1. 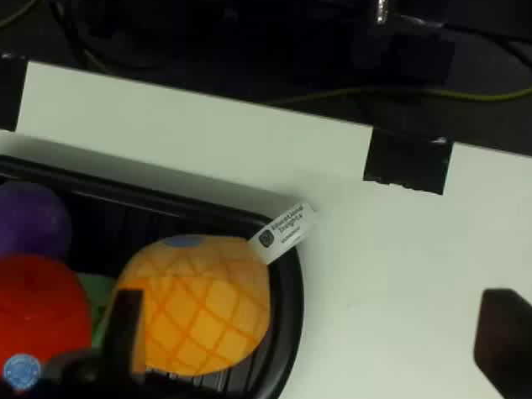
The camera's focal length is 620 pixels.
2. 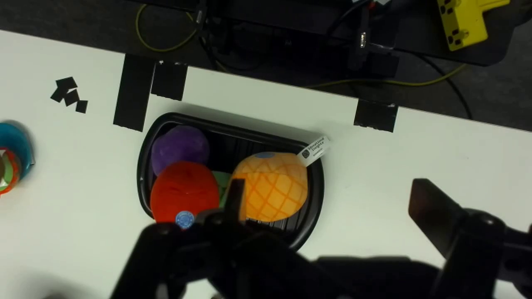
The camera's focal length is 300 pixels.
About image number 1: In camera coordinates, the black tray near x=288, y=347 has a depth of 38.8 centimeters.
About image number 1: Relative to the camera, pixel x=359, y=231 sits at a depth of 41.3 centimeters.
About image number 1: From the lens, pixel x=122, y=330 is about 12.9 centimeters away.
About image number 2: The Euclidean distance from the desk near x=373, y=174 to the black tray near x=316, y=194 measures 8.2 centimeters.
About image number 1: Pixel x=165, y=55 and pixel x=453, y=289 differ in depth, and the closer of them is pixel x=453, y=289.
